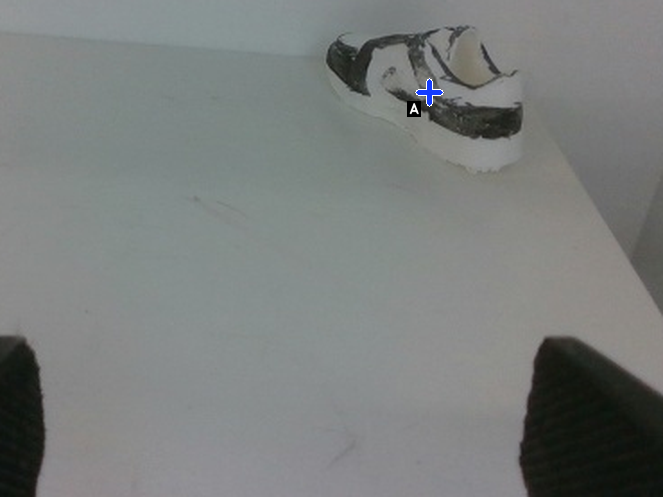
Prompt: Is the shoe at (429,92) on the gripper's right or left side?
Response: Right

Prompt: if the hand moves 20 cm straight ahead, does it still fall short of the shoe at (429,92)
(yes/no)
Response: Yes

